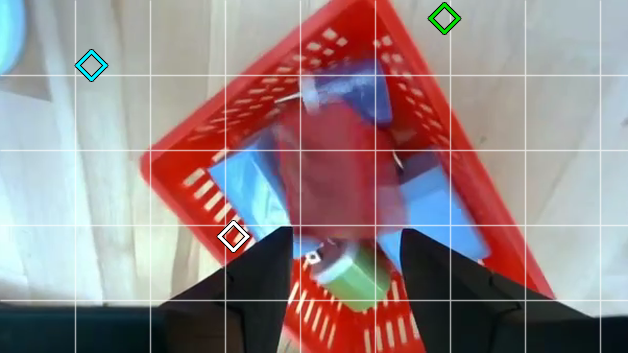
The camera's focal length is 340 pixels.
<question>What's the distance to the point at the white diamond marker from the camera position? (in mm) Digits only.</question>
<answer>156</answer>
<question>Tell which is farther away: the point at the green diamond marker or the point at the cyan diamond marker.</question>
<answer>point at the cyan diamond marker</answer>
